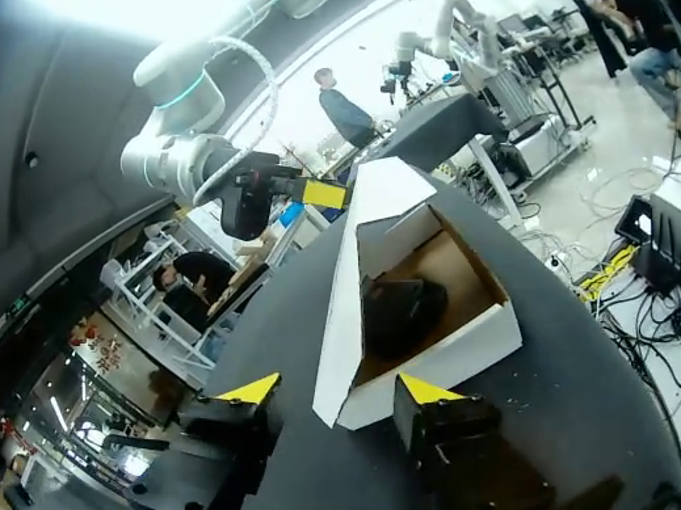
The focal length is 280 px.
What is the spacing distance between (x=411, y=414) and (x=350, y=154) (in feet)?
14.689

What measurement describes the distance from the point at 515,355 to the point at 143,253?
147.23 inches

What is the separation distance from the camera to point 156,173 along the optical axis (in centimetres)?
32.3

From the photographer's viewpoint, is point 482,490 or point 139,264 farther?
point 139,264

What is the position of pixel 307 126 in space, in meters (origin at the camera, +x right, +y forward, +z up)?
(-0.553, 4.374, 2.223)

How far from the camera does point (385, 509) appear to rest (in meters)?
0.114

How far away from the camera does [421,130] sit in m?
1.067

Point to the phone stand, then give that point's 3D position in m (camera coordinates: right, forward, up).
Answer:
(403,315), at (0.055, 0.233, -0.052)

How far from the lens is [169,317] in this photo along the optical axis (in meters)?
2.596

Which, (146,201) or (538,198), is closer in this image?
(538,198)

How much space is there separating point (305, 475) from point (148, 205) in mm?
4734

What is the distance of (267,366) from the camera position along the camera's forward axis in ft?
1.354

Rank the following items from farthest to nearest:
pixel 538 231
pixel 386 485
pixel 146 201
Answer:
pixel 146 201 → pixel 538 231 → pixel 386 485

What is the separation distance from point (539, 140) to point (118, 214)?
4.649 meters

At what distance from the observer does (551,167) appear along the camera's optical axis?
1239 mm

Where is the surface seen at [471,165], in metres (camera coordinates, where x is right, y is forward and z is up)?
(1.007, 1.896, 0.710)

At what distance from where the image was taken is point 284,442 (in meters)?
0.234

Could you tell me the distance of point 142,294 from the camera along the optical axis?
8.147ft
